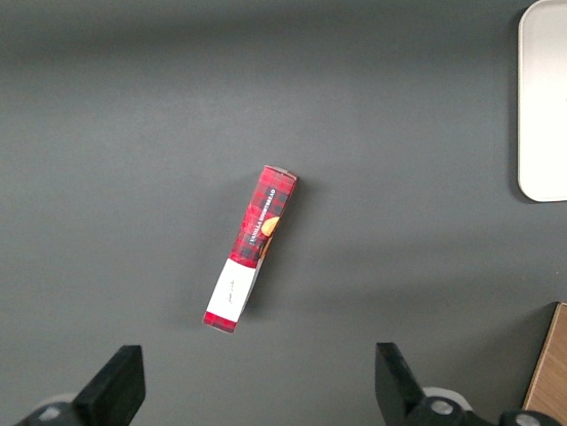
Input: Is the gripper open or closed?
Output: It is open.
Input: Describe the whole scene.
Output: A narrow box with a red plaid pattern and a white section lies at an angle on a grey surface. A pale object with rounded corners is partly visible at the upper right, and a brown wood-look item pokes in at the lower right. Two black gripper fingers reach in from the bottom edge.
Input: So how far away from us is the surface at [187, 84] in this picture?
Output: About 549mm from the camera.
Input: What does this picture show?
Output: A slim red plaid and white box lies on a plain grey surface, with the dark fingers of a gripper at the bottom of the view.
